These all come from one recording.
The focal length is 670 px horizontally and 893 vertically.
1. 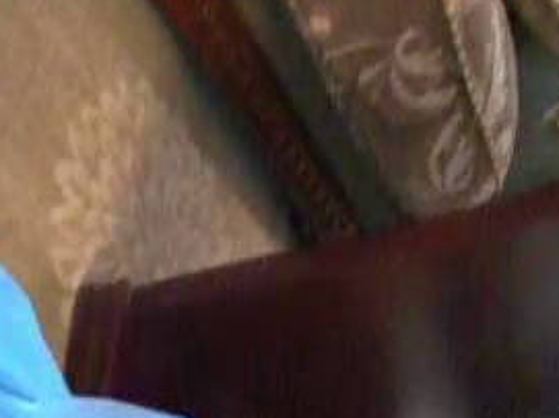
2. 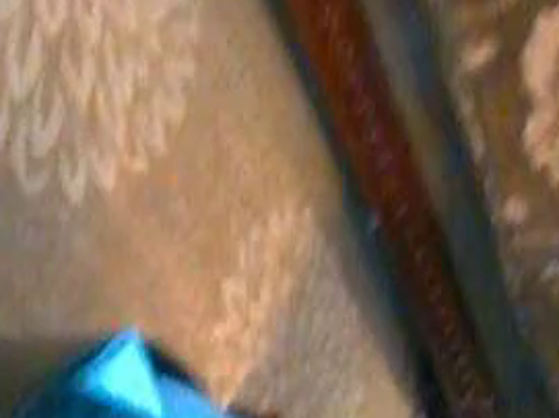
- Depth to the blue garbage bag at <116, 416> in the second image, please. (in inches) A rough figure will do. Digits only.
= 12
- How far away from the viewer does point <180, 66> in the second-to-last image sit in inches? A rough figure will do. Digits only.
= 43
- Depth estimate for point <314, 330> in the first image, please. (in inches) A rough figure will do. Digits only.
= 28
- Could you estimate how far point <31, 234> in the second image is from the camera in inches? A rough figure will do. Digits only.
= 23
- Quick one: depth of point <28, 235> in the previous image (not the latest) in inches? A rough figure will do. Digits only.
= 30
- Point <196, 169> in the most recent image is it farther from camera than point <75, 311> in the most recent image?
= yes
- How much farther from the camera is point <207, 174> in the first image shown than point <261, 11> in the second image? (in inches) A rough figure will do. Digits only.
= 9
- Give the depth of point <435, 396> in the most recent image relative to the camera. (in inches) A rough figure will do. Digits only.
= 54
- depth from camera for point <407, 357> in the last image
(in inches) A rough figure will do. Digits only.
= 53
